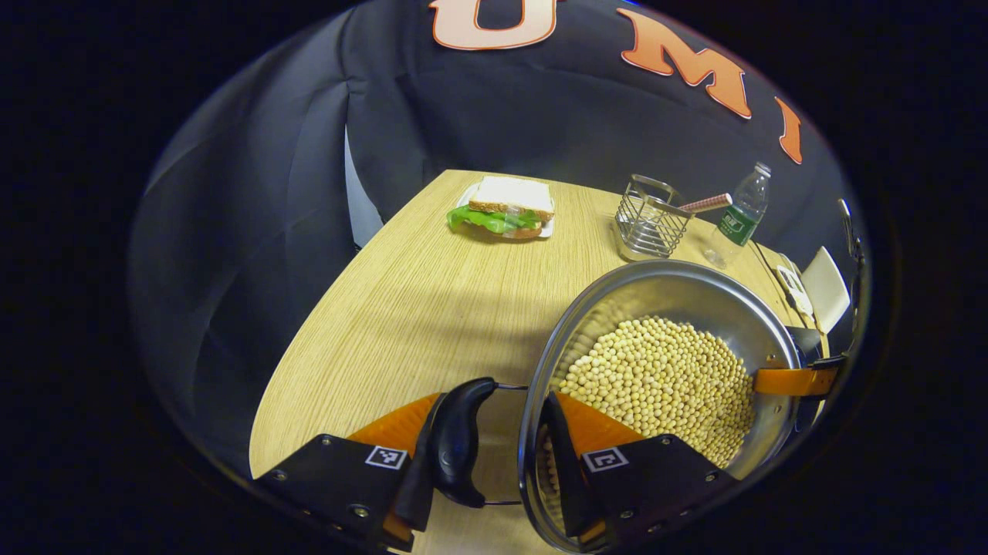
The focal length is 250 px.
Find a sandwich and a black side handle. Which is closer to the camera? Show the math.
Sandwich: at (509, 206), depth: about 29.6 cm
Black side handle: at (454, 422), depth: about 9.6 cm
Depths: 9.6 < 29.6
Answer: black side handle
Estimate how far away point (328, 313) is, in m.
0.219
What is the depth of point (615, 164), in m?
0.457
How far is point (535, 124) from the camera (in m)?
0.436
